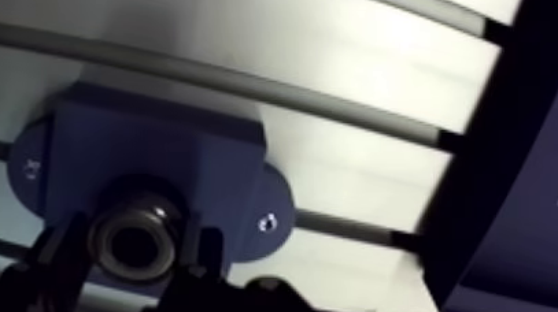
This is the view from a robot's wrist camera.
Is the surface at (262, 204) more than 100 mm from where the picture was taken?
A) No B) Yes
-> B) Yes
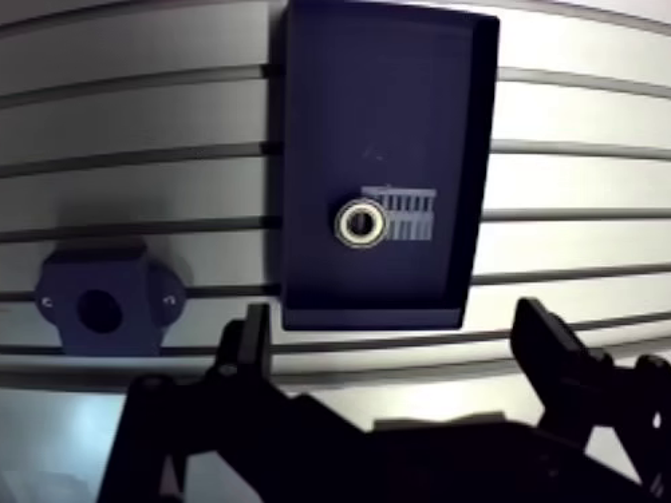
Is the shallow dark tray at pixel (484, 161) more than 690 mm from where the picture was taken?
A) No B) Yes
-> A) No
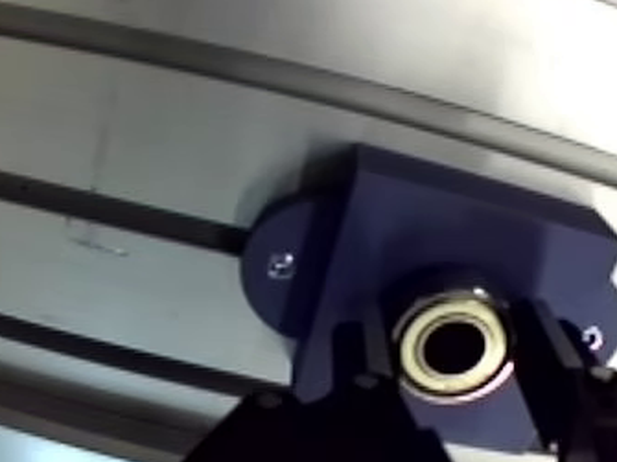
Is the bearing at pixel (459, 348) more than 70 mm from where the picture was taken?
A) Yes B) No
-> A) Yes
